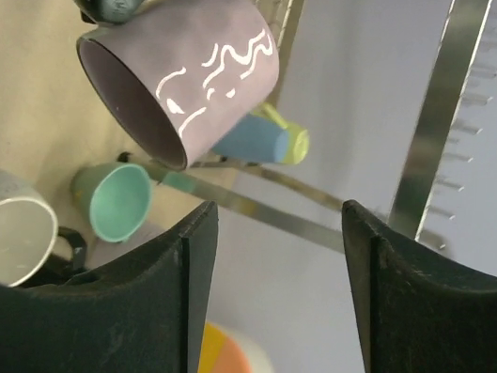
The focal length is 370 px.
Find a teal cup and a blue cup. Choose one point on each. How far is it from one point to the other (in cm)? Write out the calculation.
Teal cup: pixel (112, 191), depth ~ 45.3 cm
Blue cup: pixel (256, 139), depth ~ 54.1 cm
Difference across the image ~ 18.5 cm
Depth difference = 54.1 - 45.3 = 8.8 cm
Distance = sqrt(difference across the image**2 + depth difference**2) = sqrt(18.5**2 + 8.8**2) = 20.5 cm
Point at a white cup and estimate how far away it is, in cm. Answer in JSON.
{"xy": [16, 223], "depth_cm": 32.1}
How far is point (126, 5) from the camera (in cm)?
17.8
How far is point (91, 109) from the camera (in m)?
0.414
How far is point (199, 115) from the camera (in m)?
0.191
